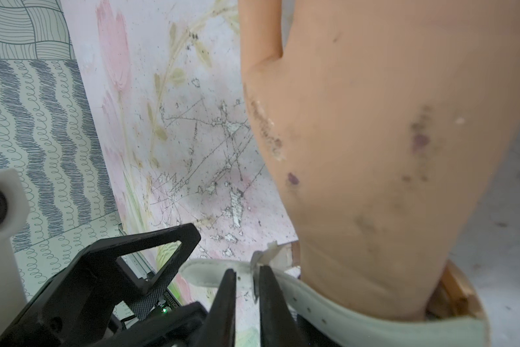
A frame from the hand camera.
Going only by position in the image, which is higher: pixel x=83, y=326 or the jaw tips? the jaw tips
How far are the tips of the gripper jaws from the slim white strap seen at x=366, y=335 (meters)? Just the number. 0.046
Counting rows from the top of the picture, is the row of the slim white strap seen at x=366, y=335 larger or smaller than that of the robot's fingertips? larger
